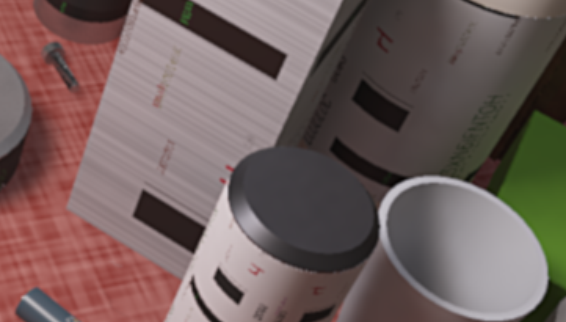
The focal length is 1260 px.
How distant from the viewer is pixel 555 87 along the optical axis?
0.635 meters

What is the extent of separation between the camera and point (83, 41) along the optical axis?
0.630 meters

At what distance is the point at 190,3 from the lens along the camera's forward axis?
1.511 feet

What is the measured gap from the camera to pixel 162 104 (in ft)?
1.623

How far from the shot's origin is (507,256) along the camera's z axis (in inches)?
20.35

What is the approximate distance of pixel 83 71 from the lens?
2.027 ft

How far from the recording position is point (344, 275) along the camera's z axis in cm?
40.9
